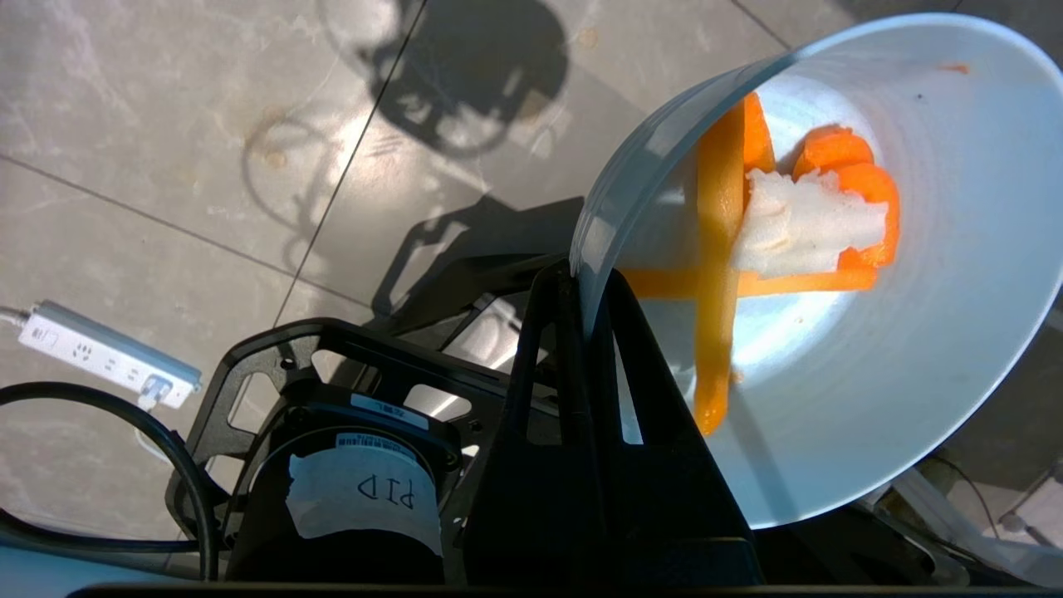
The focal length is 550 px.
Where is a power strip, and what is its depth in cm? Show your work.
Pixel: (64, 335)
Edges: (101, 377), (122, 335)
Span in pixels = √((122 - 101)² + (377 - 335)²) = 47 px
Real span ≈ 6.5 cm
Distance = focal length · real span / span in pixels = 550 · 6.5 / 47 = 76.1 cm
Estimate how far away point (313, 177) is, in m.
0.70
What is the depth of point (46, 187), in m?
0.65
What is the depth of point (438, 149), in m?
0.70
